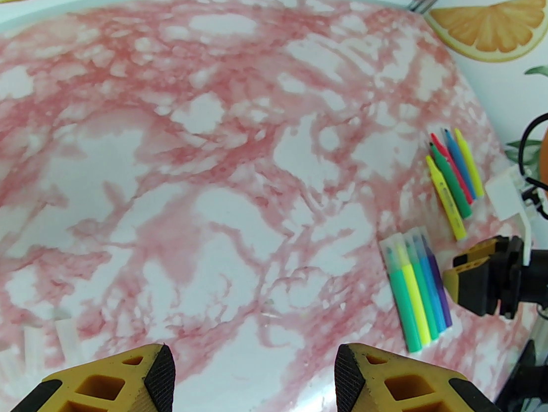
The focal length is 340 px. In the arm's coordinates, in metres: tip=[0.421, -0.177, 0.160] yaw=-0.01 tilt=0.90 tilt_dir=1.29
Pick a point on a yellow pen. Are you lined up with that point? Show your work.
Yellow pen: at (443, 190)
Where the gripper would land if lowered straight down: (167, 333)
Gap right in the picture: about 0.325 m
Gap up in the picture: about 0.152 m
Picture right, in the arm's axes = (cos(yaw), sin(yaw)) = (cos(-0.01), sin(-0.01)) = (1.000, -0.010)
Picture up, in the arm's axes = (-sin(yaw), cos(yaw)) = (0.010, 1.000)
Move = gap right * picture right + gap up * picture up = 0.325 * (1.000, -0.010) + 0.152 * (0.010, 1.000) = (0.327, 0.149) m
Goal = tip + move = (0.421, -0.177) + (0.327, 0.149) = (0.748, -0.028) m
Length of the move = sqrt(0.327^2 + 0.149^2) = 0.359 m
Lined up (within 0.02 m)? 0.359 >= 0.02, so no
